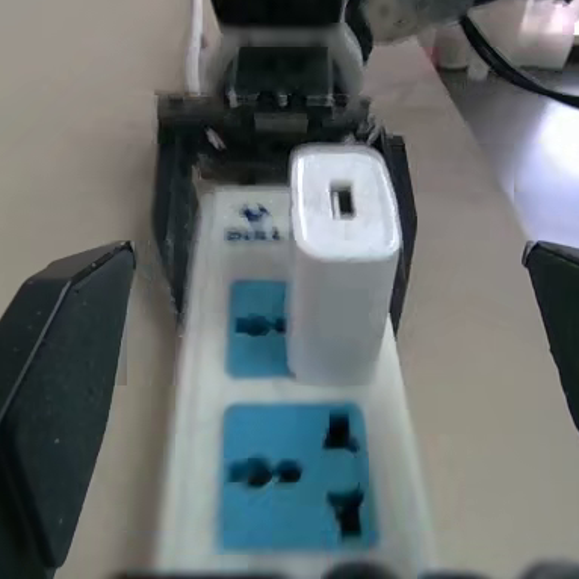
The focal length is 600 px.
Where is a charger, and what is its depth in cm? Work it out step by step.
Pixel: (339, 253)
Edges: (291, 264), (397, 265)
Size in the image = √((397 - 291)² + (265 - 264)²) = 106 px
Actual size ≈ 2.2 cm
Depth = focal length × actual size / size in the image = 600 × 2.2 / 106 = 12.5 cm
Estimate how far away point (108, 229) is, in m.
0.258
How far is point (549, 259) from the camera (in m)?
0.097
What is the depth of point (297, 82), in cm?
21.9
